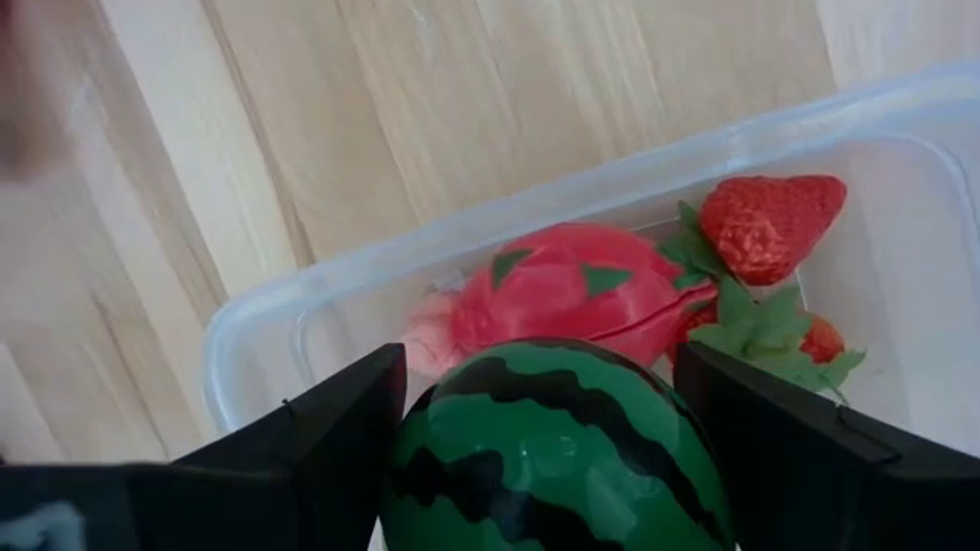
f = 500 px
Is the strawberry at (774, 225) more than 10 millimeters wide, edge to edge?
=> yep
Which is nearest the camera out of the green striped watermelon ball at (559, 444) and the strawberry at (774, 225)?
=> the green striped watermelon ball
